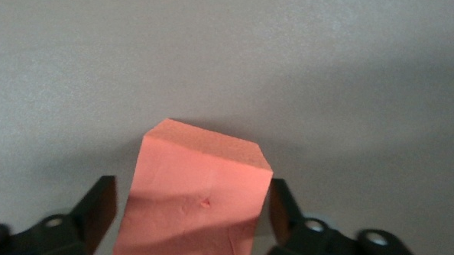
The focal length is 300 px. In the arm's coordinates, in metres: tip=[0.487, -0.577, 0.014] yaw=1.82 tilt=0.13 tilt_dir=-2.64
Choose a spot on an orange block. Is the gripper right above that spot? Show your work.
Orange block: at (202, 180)
Spot straight below the gripper: (193, 198)
Gap right in the image ~ 0.008 m
Gap up in the image ~ 0.021 m
Image right, in the arm's axes = (cos(yaw), sin(yaw)) = (cos(1.82), sin(1.82)) = (-0.247, 0.969)
Image up, in the arm's axes = (-sin(yaw), cos(yaw)) = (-0.969, -0.247)
Move = gap right * image right + gap up * image up = 0.008 * (-0.247, 0.969) + 0.021 * (-0.969, -0.247) = (-0.022, 0.003) m
New position = tip + move = (0.487, -0.577) + (-0.022, 0.003) = (0.465, -0.574) m
Distance to move = sqrt((-0.022)**2 + 0.003**2) = 0.022 m
Lined up (within 0.02 m)? 0.022 >= 0.02, so no
